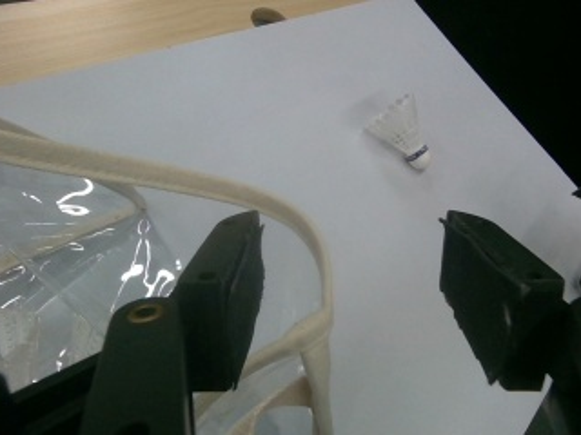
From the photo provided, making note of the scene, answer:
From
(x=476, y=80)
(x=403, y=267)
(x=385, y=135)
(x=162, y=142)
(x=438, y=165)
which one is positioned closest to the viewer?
(x=162, y=142)

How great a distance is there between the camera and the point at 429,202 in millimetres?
429

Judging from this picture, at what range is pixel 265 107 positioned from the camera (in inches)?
15.91

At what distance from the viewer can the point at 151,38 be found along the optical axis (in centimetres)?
40.8

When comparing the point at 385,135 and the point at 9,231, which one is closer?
the point at 9,231

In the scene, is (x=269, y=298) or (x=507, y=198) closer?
(x=269, y=298)

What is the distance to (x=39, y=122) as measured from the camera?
12.62 inches

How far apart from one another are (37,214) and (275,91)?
24.5 cm

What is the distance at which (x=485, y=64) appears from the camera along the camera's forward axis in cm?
61.3

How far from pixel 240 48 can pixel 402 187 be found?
230 mm

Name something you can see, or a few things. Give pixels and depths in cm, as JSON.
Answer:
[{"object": "cream strap", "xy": [293, 225], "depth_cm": 17.1}]

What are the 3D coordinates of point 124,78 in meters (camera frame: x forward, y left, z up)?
(0.362, 0.148, 0.125)

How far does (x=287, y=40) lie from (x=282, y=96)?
86 millimetres

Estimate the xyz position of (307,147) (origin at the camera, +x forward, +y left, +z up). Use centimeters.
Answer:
(40.2, -1.8, 7.1)

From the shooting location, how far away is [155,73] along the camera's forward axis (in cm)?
37.5

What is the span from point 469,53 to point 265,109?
15.78 inches

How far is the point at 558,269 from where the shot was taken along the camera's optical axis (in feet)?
1.493

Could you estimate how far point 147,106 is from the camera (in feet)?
1.177
